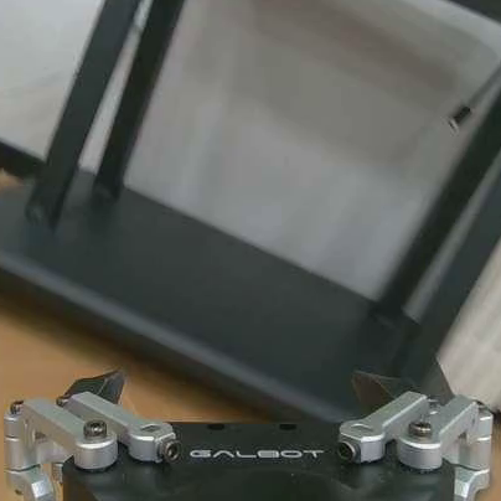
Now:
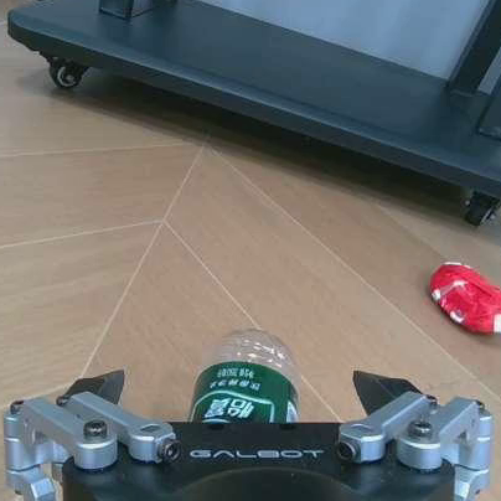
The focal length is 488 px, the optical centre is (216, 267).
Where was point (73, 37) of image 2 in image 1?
out of view
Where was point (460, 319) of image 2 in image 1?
out of view
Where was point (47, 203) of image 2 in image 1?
out of view
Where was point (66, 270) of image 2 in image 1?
out of view
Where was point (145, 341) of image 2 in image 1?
out of view
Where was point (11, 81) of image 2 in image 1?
out of view
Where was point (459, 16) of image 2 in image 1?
[386, 244]
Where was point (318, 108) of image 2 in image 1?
[225, 353]
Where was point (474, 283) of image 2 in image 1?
out of view
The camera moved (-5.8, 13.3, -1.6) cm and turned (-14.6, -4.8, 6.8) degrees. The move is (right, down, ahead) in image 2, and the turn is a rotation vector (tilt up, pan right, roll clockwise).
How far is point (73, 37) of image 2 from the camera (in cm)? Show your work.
Match in image 1: out of view, so can't triangulate
Estimated depth: about 55.0 cm
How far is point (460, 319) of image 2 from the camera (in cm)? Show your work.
Match in image 1: out of view, so can't triangulate
Estimated depth: about 42.5 cm
